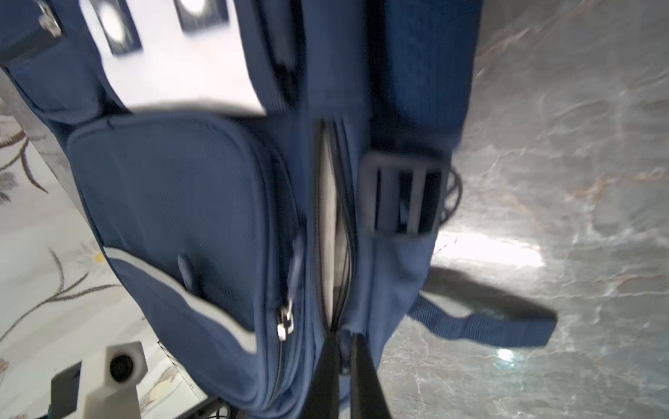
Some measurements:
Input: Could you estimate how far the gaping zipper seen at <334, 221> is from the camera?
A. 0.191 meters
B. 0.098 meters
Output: B. 0.098 meters
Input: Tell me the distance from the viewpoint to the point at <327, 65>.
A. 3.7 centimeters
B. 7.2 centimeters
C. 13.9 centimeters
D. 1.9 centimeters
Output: B. 7.2 centimeters
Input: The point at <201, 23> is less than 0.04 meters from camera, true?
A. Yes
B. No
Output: B. No
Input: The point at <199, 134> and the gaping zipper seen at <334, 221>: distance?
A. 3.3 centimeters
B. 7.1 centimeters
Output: B. 7.1 centimeters
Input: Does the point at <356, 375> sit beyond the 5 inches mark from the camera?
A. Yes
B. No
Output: B. No
